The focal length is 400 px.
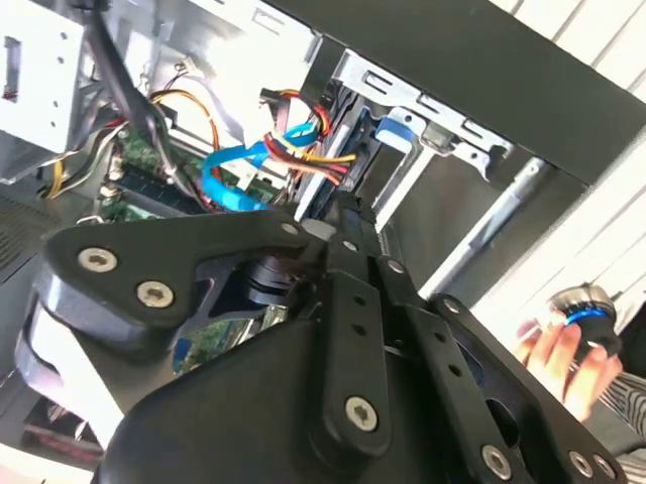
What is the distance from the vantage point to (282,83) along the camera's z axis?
0.320 meters

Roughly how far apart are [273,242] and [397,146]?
0.095m

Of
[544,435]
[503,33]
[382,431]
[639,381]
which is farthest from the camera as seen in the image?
[639,381]

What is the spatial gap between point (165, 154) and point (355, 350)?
23.7cm

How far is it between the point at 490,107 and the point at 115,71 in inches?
6.99

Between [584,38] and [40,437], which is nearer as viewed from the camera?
[584,38]

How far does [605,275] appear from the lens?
0.410 m

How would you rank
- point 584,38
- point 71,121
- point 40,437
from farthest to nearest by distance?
1. point 40,437
2. point 584,38
3. point 71,121

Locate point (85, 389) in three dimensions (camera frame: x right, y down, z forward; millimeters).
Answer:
(-39, 25, 66)

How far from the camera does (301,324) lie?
0.280 feet

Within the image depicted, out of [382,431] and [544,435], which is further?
[544,435]

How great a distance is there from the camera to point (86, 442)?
335 mm

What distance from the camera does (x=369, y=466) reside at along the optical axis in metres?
0.063

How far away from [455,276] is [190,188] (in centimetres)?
19.6

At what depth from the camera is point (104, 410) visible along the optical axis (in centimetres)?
6.2

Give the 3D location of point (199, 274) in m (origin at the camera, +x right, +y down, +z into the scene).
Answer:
(-0.027, 0.008, 0.087)

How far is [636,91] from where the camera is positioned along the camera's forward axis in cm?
31.6

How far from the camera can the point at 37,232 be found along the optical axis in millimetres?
323

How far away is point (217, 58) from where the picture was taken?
1.021ft

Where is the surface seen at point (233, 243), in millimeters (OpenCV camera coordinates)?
(-21, 1, 95)

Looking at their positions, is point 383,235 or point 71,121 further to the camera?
point 383,235

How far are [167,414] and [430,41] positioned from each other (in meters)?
0.144

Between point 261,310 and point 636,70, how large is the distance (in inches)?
14.29
